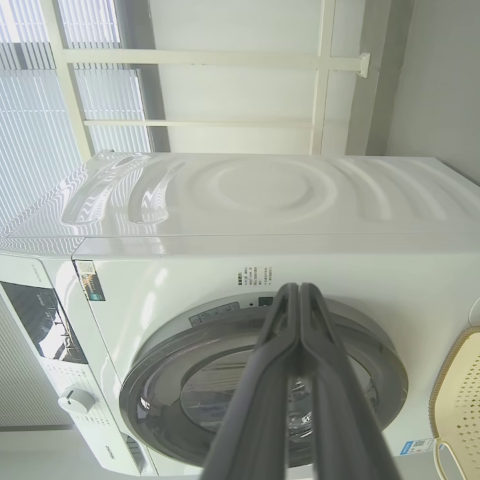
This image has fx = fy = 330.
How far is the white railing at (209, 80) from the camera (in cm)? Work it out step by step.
Physical span ≈ 94.3 cm
Endpoints: (59, 80), (328, 80)
Span in pixels = 328 - 59 = 269 px
Depth = focal length × physical span / span in pixels = 330 × 94.3 / 269 = 115.7 cm
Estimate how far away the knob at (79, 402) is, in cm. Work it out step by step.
Physical span ≈ 5.7 cm
Endpoints: (61, 394), (90, 408)
Span in pixels = √((90 - 61)² + (408 - 394)²) = 32 px
Depth = focal length × physical span / span in pixels = 330 × 5.7 / 32 = 58.8 cm
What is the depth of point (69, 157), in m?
1.363
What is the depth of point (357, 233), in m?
0.490
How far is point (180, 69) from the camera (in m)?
1.211
